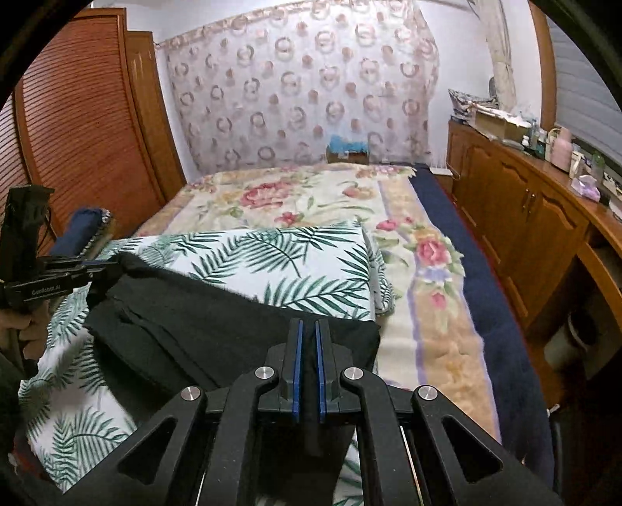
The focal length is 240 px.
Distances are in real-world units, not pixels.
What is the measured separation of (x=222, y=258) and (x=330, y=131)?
68.66 inches

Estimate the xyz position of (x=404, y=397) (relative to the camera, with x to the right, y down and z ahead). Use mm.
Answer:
(32, 44, 68)

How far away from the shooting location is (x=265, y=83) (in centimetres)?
148.6

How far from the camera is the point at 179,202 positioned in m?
1.140

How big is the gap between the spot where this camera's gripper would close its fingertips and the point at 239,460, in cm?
9.0

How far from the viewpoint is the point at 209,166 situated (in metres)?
2.015

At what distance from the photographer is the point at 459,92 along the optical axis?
1.247 metres

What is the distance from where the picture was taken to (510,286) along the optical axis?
959 mm

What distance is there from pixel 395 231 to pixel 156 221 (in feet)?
3.483

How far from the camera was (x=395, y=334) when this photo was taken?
0.484 meters

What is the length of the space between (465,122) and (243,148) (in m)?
1.805

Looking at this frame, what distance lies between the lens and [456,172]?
1538 millimetres

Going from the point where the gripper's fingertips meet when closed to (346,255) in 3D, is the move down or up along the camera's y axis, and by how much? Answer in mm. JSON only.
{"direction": "up", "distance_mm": 49}

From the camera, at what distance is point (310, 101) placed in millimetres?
1564

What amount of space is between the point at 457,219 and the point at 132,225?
150.4cm

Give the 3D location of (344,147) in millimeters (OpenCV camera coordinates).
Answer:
(264, -884, 1665)

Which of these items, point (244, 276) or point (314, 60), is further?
point (314, 60)

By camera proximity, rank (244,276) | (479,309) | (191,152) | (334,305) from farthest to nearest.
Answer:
(191,152) → (479,309) → (244,276) → (334,305)

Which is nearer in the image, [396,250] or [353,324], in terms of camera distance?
[353,324]

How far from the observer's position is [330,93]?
150.8cm

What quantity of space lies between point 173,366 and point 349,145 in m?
1.857

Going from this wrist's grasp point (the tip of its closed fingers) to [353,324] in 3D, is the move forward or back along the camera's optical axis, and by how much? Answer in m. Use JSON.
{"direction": "forward", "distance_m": 0.069}

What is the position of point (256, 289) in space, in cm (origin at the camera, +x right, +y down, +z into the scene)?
(-6.1, 2.7, 27.9)

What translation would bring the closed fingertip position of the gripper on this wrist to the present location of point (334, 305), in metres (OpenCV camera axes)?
(0.025, 0.005, 0.121)

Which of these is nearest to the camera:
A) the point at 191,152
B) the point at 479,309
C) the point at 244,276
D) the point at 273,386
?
the point at 273,386

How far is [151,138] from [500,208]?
2.017 m

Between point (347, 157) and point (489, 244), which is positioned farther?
point (347, 157)
